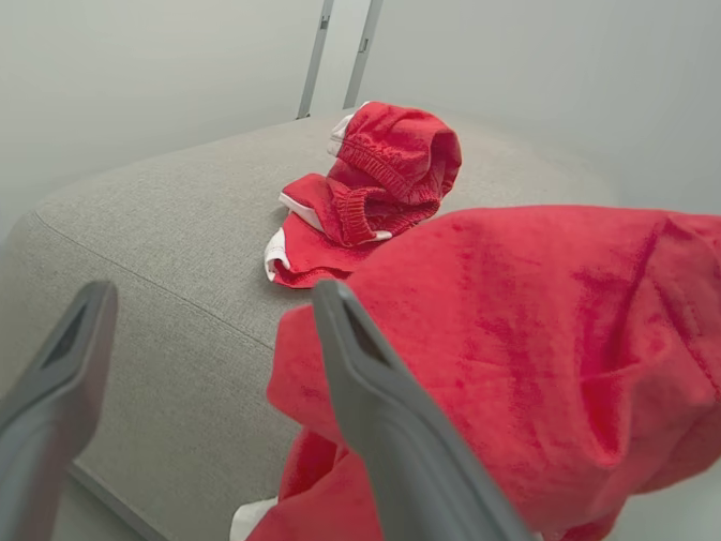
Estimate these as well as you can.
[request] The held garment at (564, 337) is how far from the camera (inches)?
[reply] 6 inches from the camera.
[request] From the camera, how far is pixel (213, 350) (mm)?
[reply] I'd say 362 millimetres.
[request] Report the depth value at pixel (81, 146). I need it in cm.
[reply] The camera is 80 centimetres from pixel (81, 146).
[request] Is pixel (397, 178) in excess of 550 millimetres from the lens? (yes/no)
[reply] No
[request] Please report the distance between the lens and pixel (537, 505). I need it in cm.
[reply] Somewhere near 14 centimetres.
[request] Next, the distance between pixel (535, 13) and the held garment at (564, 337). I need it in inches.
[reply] My estimate is 50 inches.
